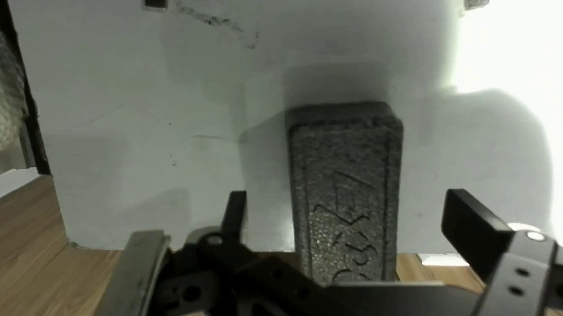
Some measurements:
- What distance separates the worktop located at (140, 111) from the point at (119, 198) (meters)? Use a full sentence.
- The straight-line distance between the worktop located at (140, 111) and the point at (119, 198) is 0.053 meters.
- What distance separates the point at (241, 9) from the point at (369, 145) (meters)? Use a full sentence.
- The straight-line distance between the point at (241, 9) and the point at (369, 145) is 0.087 meters.
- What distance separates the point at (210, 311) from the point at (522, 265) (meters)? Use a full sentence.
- The straight-line distance between the point at (210, 311) and the point at (522, 265) is 0.090 meters.
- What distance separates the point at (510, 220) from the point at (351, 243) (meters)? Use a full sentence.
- The straight-line distance between the point at (510, 220) and the point at (351, 243) is 0.093 meters.
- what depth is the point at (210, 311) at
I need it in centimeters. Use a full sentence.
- Measured from the camera, the point at (210, 311) is 11.2 centimeters away.
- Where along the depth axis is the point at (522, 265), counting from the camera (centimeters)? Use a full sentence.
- From where the picture was taken, the point at (522, 265) is about 9.4 centimeters away.
